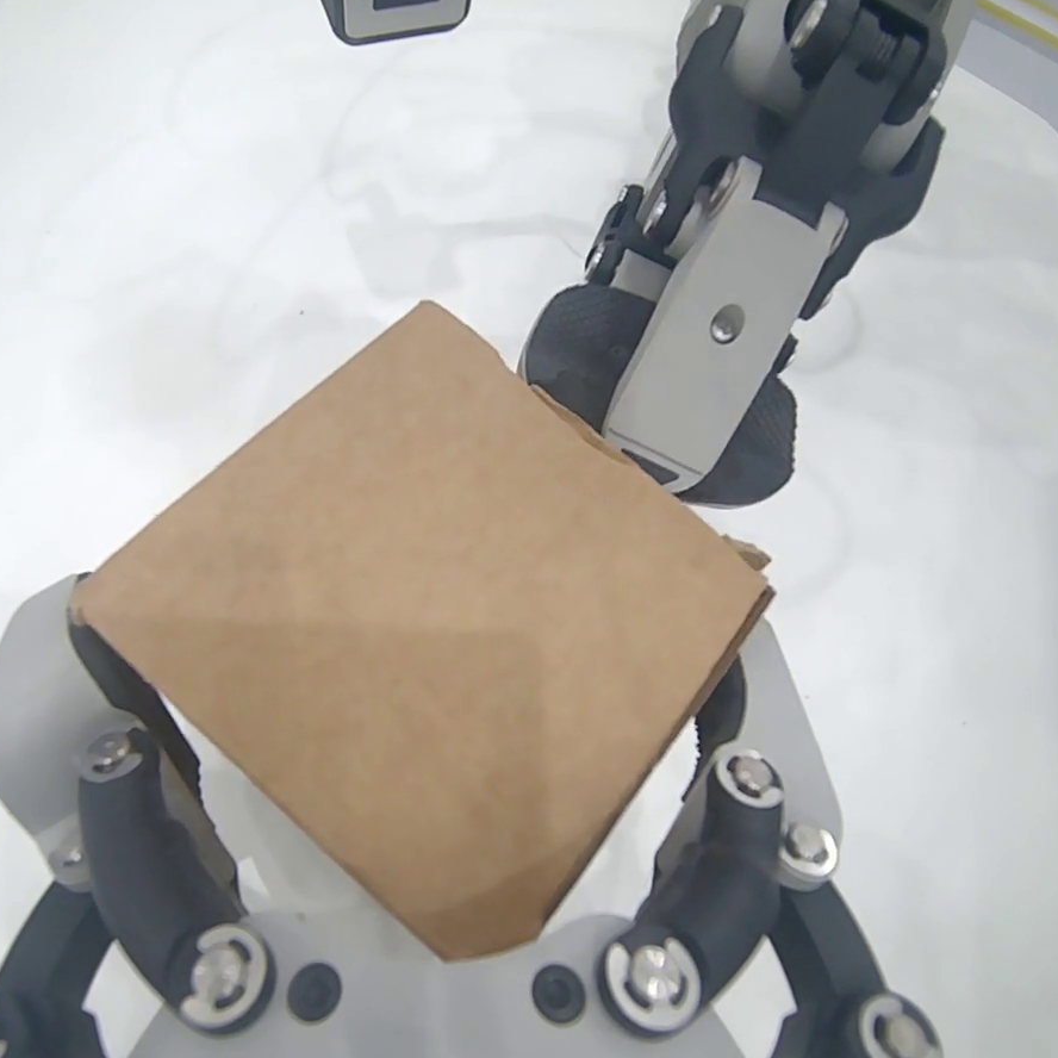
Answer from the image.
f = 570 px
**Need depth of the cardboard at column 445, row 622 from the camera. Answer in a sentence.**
The camera is separated from the cardboard at column 445, row 622 by 8.9 centimetres.

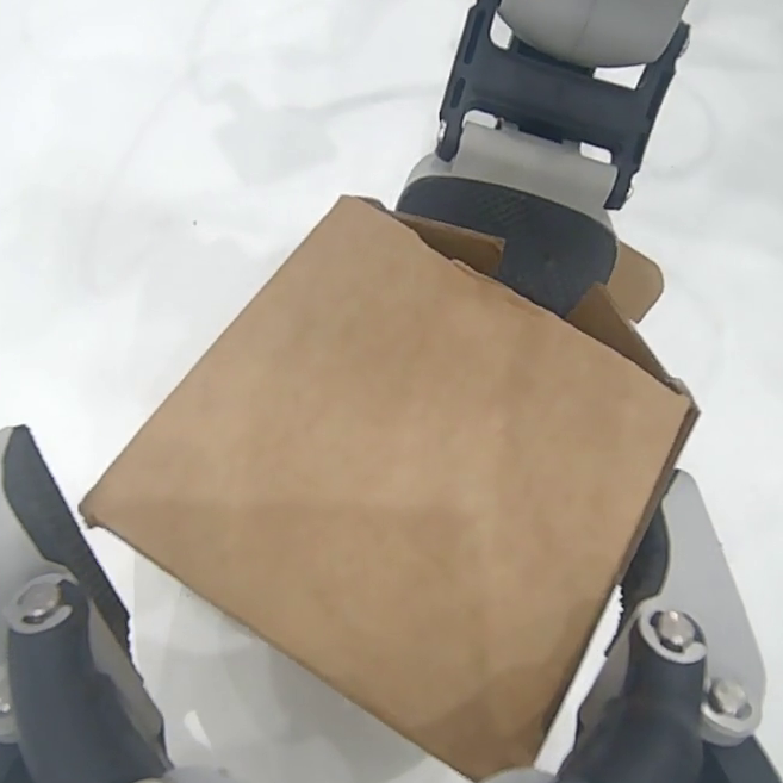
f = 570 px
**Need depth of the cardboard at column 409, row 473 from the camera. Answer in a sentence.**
The camera is separated from the cardboard at column 409, row 473 by 9.5 centimetres.

